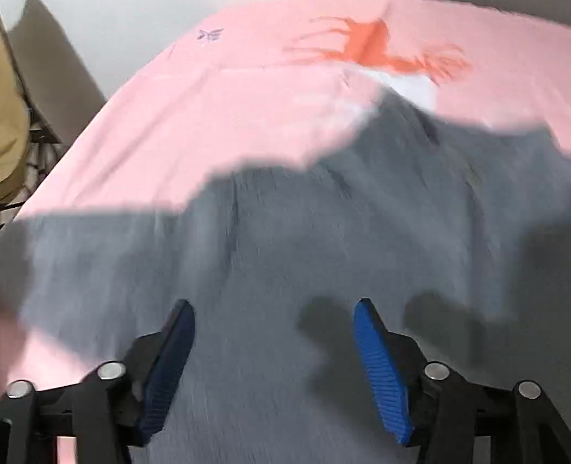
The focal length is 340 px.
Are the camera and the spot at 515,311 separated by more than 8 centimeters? Yes
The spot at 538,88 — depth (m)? 0.242 meters
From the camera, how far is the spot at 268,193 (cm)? 19.4 centimeters
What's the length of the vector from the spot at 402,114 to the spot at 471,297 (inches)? 4.4 inches
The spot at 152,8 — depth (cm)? 62.0 centimeters
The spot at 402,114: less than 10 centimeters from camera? No
